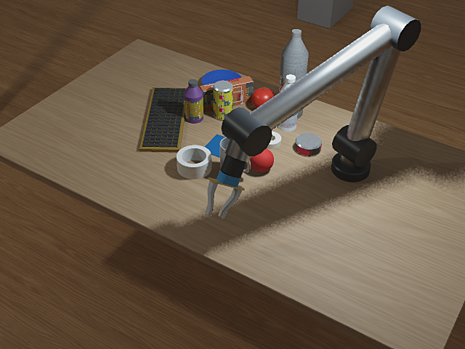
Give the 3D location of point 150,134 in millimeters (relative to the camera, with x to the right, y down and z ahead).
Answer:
(-270, -130, 2051)

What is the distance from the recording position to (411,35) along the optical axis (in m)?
1.661

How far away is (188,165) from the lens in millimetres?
1881

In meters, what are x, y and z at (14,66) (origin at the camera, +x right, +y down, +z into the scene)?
(-1.238, -0.614, 3.564)

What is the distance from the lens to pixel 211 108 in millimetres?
2176

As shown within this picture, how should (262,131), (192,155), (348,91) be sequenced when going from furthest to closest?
1. (348,91)
2. (192,155)
3. (262,131)

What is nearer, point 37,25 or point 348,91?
point 348,91

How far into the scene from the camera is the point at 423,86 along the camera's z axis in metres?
3.436

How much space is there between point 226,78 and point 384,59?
0.768 m

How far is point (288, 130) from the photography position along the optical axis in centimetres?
209.0

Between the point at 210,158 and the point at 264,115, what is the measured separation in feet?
1.216

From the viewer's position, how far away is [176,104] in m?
2.180

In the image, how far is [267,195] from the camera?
185.2 centimetres

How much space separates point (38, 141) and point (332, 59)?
3.288 feet

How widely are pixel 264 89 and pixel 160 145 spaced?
42.0 cm

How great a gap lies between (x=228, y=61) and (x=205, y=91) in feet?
5.082

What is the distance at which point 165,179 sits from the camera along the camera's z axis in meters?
1.903

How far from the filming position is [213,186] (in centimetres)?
160.2

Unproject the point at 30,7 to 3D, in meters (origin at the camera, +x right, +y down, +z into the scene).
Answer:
(-1.327, -1.098, 4.126)

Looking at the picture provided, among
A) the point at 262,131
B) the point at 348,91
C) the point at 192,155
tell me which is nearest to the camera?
the point at 262,131

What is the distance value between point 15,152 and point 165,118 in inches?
19.43

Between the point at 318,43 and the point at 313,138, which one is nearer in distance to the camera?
the point at 313,138

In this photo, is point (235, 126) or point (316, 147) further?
point (316, 147)
